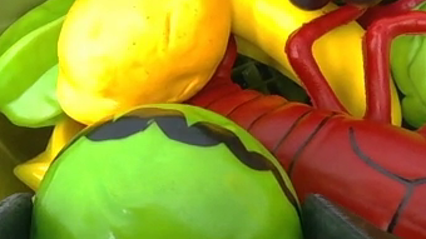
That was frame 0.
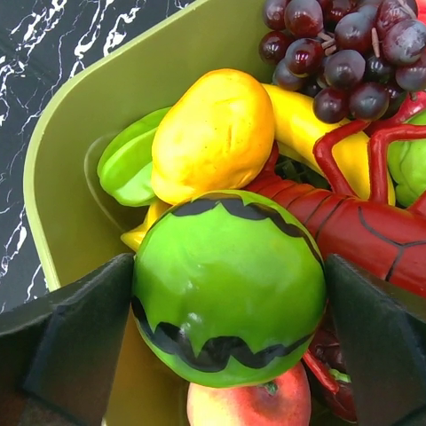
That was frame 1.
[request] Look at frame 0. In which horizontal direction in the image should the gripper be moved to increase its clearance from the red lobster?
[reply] Left
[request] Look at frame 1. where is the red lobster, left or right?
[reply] Right
